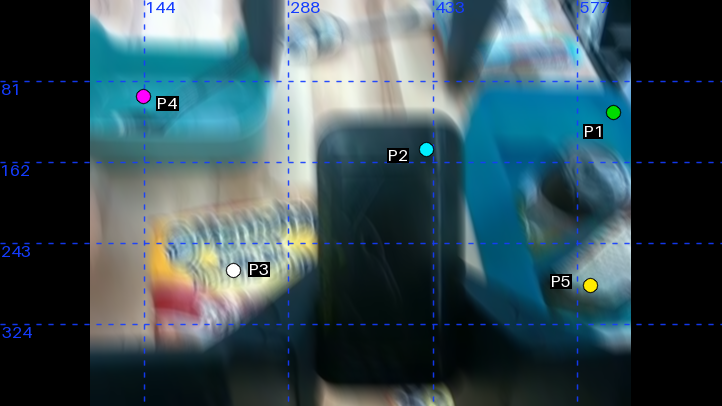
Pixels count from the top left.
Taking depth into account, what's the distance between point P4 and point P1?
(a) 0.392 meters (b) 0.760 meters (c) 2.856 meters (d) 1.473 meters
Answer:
a
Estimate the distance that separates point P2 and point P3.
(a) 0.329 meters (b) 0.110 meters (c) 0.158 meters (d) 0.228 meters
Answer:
c
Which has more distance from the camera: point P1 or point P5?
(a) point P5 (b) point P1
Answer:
b
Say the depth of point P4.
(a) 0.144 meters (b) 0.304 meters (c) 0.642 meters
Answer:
b
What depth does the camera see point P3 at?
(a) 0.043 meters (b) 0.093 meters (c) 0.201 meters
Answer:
c
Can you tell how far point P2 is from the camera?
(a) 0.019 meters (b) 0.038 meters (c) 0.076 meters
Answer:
c
